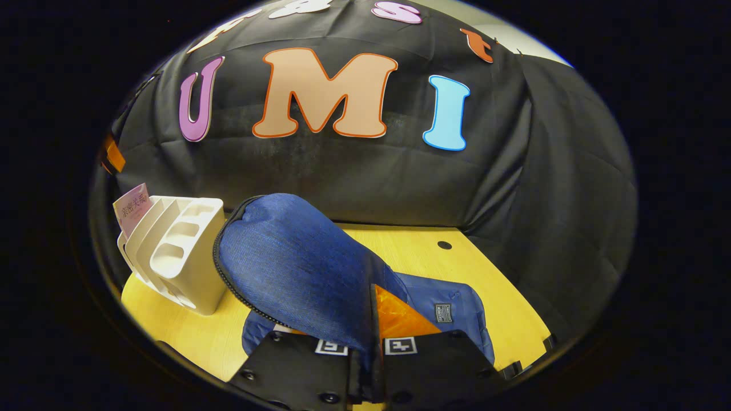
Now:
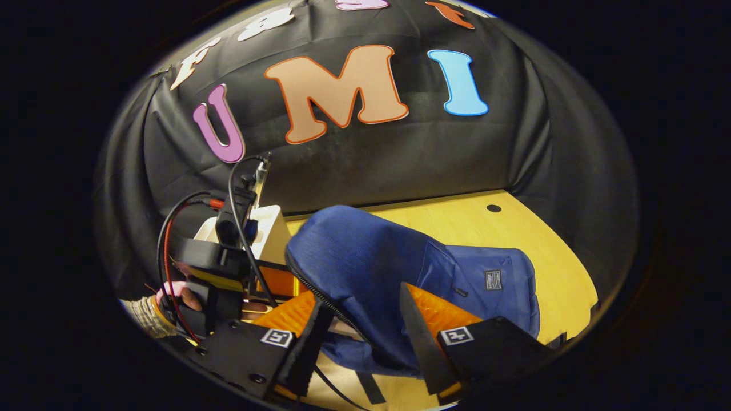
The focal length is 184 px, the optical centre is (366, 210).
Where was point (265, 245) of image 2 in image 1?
[198, 240]
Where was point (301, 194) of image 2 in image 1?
[249, 193]
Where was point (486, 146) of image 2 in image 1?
[452, 183]
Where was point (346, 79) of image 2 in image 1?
[337, 83]
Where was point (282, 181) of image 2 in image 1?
[233, 174]
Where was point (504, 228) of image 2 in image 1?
[453, 265]
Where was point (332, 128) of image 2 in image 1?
[303, 130]
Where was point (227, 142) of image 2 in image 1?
[195, 119]
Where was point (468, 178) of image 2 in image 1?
[424, 211]
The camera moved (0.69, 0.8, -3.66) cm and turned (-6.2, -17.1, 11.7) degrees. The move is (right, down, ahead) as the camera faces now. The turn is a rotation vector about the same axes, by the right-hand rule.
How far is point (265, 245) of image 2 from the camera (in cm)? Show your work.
Same point in image 1: (198, 240)
Lens distortion: too large to triangulate
Depth ≈ 31.4 cm
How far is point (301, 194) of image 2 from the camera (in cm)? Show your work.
Same point in image 1: (249, 193)
Lens distortion: too large to triangulate
Depth ≈ 57.8 cm
